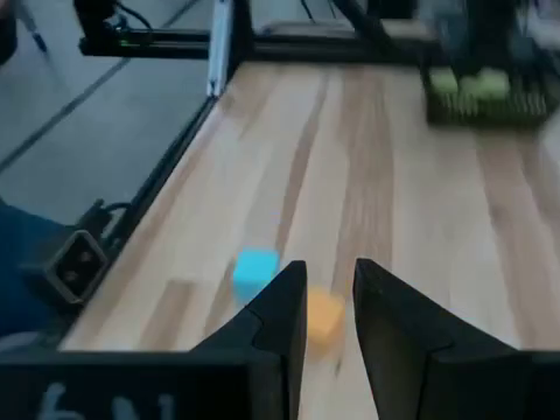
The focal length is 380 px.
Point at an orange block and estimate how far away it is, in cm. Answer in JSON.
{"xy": [324, 303], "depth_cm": 24.4}
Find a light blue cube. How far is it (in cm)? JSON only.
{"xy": [257, 264], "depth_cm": 26.8}
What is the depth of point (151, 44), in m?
0.604
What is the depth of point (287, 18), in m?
0.647
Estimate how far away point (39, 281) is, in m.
0.259
